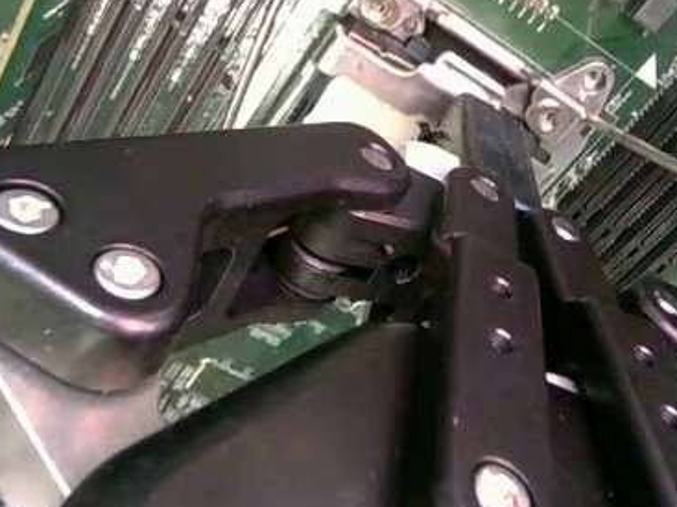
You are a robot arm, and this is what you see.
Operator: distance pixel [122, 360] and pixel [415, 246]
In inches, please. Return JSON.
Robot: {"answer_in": 2.1}
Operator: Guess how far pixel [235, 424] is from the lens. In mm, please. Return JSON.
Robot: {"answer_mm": 67}
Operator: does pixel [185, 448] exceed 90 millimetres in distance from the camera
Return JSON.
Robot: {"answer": false}
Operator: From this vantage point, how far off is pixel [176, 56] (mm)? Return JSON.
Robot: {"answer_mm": 164}
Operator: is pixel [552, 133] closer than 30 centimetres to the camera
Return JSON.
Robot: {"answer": true}
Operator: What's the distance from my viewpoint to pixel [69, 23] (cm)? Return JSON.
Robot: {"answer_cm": 15.8}
